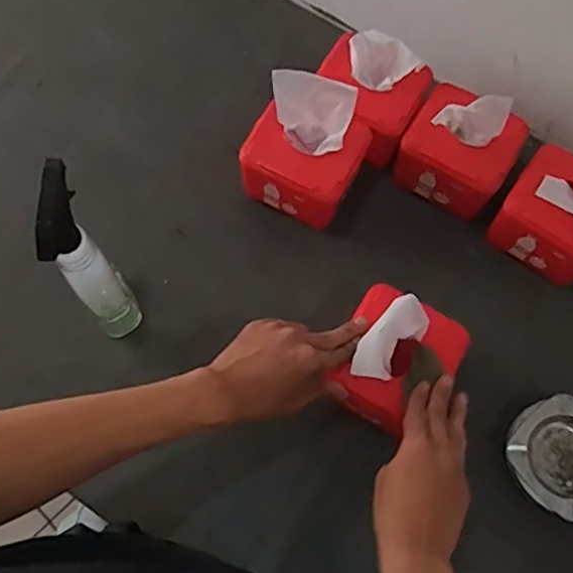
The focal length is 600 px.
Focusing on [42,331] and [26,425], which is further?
[42,331]

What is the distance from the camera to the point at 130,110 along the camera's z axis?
81.3cm

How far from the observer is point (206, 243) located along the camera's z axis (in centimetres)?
74.3

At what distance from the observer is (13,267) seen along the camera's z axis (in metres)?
0.743

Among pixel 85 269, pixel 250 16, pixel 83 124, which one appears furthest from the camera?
pixel 250 16

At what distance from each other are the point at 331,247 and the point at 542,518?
381mm

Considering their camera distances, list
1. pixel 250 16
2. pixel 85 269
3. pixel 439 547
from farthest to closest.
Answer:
pixel 250 16
pixel 85 269
pixel 439 547

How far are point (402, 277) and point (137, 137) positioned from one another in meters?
0.399

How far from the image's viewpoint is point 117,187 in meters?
0.821

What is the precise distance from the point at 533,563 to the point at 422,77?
0.556m

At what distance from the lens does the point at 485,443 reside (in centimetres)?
67.6

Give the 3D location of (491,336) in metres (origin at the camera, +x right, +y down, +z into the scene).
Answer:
(0.246, 0.060, 0.718)

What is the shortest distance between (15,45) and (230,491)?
659 mm

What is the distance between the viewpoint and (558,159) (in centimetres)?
70.4

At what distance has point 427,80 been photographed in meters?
0.729

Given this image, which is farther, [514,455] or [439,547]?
[514,455]

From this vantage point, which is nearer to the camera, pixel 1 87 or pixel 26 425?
pixel 26 425

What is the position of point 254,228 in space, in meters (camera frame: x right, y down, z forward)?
(-0.040, -0.072, 0.750)

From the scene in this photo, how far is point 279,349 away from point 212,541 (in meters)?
0.235

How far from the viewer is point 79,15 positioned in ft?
2.864

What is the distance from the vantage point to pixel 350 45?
2.386 feet

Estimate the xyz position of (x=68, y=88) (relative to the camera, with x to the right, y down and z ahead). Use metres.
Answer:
(-0.291, -0.265, 0.816)

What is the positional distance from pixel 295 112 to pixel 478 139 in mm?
216
